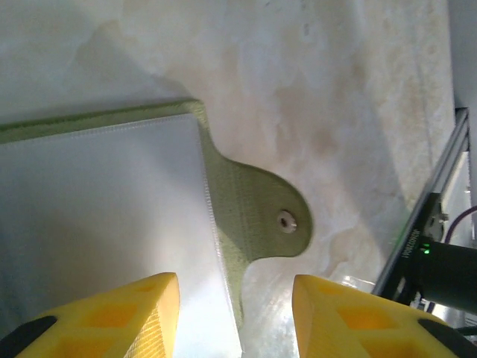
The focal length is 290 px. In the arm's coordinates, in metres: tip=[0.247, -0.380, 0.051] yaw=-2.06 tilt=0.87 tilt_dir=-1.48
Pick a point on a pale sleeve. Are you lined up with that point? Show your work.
Pale sleeve: at (105, 209)
Spot straight below the gripper: (188, 269)
Gap right in the picture ≈ -0.032 m
Gap up in the picture ≈ 0.026 m
Picture right, in the arm's axes = (cos(yaw), sin(yaw)) = (cos(-2.06), sin(-2.06)) = (-0.470, -0.883)
Picture up, in the arm's axes = (-sin(yaw), cos(yaw)) = (0.883, -0.470)
Move = gap right × picture right + gap up × picture up = -0.032 × (-0.470, -0.883) + 0.026 × (0.883, -0.470) = (0.038, 0.016) m
Goal = tip + move = (0.247, -0.380) + (0.038, 0.016) = (0.285, -0.364) m
Distance to move = √(0.038² + 0.016²) = 0.041 m
Lined up (within 0.02 m)? 0.041 ≥ 0.02, so no
